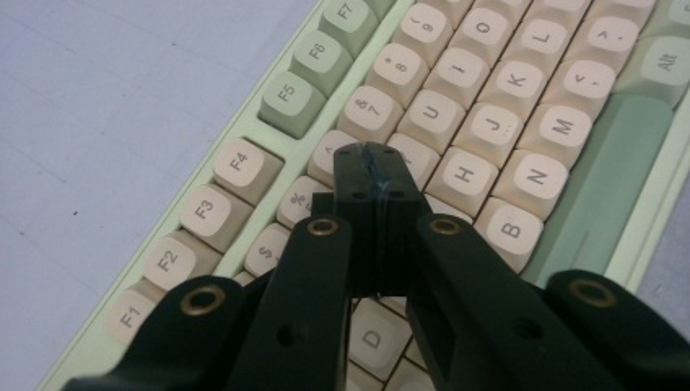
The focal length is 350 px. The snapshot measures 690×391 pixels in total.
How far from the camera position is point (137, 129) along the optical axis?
0.579 feet

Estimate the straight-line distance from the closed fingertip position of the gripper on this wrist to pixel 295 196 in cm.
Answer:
2.1

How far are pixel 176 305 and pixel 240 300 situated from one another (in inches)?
0.41

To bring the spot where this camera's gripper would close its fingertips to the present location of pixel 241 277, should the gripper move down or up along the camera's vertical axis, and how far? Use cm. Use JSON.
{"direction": "down", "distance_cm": 3.0}

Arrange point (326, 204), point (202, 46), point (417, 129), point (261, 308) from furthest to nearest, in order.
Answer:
point (202, 46) → point (417, 129) → point (326, 204) → point (261, 308)

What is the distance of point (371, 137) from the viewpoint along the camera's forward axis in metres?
0.116

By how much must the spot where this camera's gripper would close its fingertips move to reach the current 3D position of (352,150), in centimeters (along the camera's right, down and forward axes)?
(-0.3, -0.9, 0.1)

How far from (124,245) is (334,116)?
0.369 ft

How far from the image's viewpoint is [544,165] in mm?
107

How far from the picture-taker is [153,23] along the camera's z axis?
198 mm

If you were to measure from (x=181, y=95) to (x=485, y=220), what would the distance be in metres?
0.156

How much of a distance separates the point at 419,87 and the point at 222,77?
106mm

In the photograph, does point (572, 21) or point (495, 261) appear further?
point (572, 21)

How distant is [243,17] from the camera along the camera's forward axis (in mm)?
188

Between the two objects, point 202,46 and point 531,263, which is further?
point 202,46

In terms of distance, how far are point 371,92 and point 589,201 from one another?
0.074m

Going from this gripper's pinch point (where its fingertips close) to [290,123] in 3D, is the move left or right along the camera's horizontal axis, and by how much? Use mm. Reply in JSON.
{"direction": "left", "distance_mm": 24}

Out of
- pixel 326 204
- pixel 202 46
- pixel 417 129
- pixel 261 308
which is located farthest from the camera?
pixel 202 46

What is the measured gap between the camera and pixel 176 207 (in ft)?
0.376

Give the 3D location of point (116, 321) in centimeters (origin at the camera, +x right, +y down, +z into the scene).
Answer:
(-6.9, 3.8, 10.5)

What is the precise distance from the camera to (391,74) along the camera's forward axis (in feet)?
0.393

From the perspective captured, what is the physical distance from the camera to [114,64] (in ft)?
0.633

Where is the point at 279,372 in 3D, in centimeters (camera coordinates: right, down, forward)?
(-0.9, 2.3, 4.6)

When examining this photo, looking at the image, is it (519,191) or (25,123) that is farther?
(25,123)

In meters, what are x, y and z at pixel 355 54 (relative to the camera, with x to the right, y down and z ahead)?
(0.004, -0.052, 0.130)

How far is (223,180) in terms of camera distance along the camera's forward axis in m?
0.114
